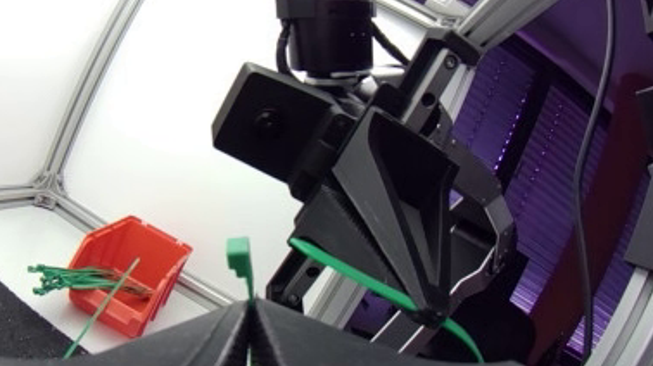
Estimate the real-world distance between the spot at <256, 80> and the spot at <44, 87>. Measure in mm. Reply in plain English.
The spot at <256, 80> and the spot at <44, 87> are 752mm apart.

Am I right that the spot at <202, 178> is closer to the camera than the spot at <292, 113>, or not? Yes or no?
no

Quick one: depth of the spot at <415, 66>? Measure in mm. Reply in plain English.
Measured from the camera, the spot at <415, 66> is 172mm away.

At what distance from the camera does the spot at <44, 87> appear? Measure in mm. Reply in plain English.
The image puts the spot at <44, 87> at a depth of 656mm.

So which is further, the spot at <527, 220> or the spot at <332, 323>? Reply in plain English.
Between the spot at <527, 220> and the spot at <332, 323>, the greater distance from the camera belongs to the spot at <527, 220>.

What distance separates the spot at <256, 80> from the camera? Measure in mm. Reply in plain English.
The depth of the spot at <256, 80> is 177mm.

